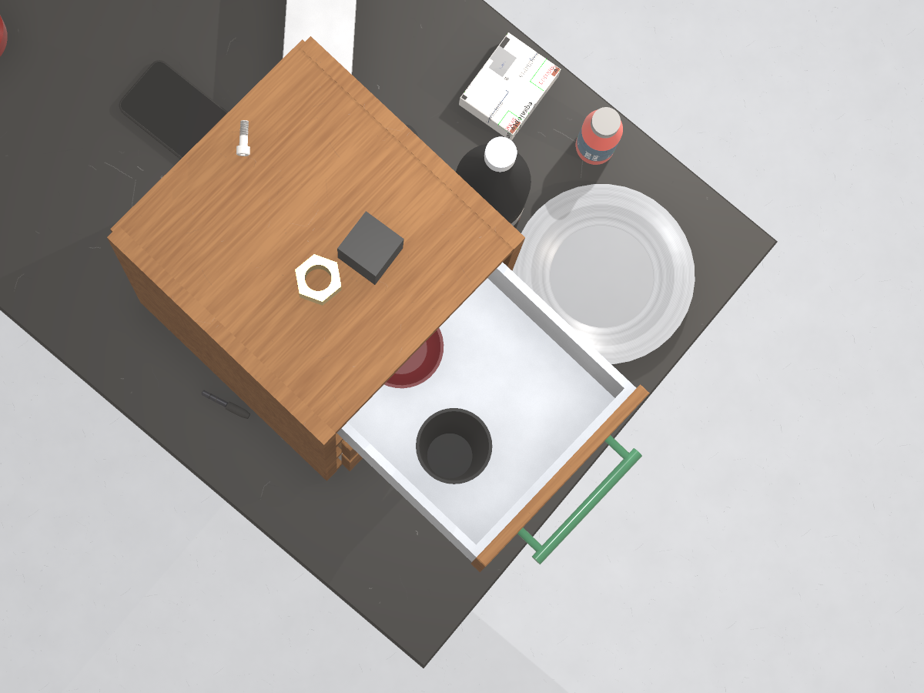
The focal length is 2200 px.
Range to the point at (306,24) in meters? Just the number. 2.33
More than 0.9 m between the camera and the cup at (453,446)? yes
How do the nut at (315,265) and the plate at (610,268) compare, which is closer to the camera? nut
The box at (509,86) is how far from the camera in meters? Just the number. 2.36
Let me know the depth of the point at (175,135). (in meters) Just the number. 2.36
Where along the depth axis is the point at (366,382), counting from the camera in meters? Just the number. 2.00
which of the point at (194,13) and the point at (642,115) does the camera see from farther away point at (642,115)
Depth estimate for the point at (272,433), please. (in meters) Just the number. 2.32
